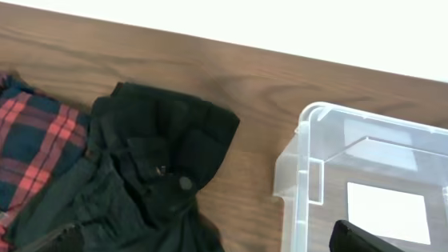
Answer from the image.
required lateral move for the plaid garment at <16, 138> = Left
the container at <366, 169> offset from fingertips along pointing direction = 27.5 cm
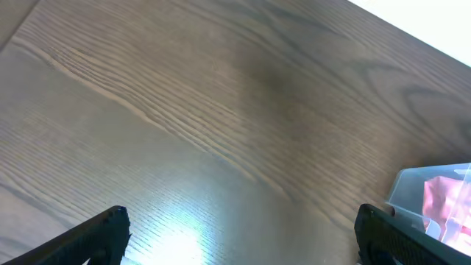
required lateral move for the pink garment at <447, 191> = Right
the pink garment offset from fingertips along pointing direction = 18.2 cm
